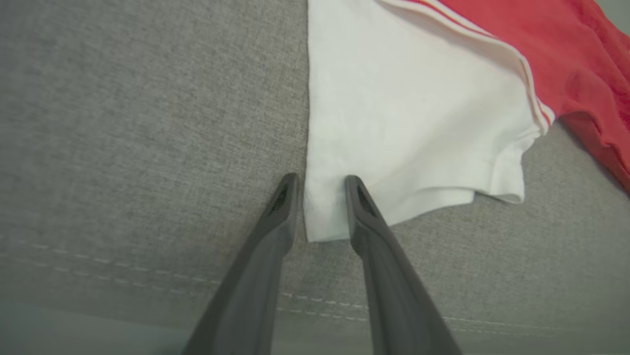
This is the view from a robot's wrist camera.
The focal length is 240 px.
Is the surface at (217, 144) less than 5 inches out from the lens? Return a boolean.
true

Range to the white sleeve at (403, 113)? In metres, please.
0.109 metres

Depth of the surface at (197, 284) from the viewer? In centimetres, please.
7.7 centimetres

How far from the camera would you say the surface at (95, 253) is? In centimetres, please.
6.8 centimetres

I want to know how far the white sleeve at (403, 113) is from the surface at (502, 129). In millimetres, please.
55 millimetres

